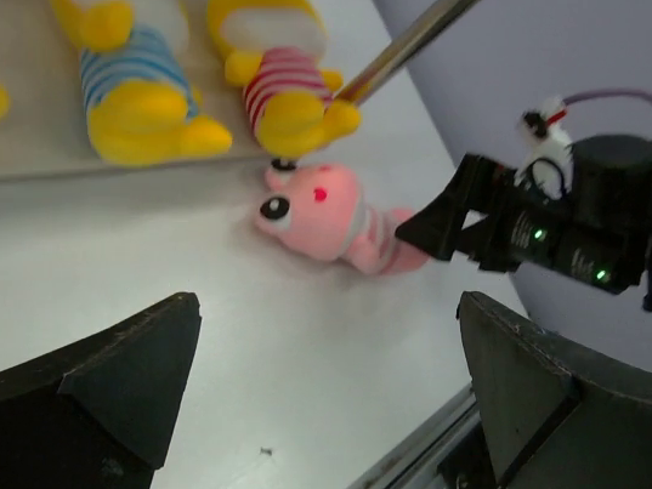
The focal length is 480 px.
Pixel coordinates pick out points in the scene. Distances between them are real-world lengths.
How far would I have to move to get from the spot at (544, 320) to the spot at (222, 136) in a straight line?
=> about 0.68 m
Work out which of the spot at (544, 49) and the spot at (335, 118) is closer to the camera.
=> the spot at (335, 118)
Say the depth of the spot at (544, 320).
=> about 0.81 m
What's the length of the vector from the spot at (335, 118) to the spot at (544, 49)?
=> about 0.47 m
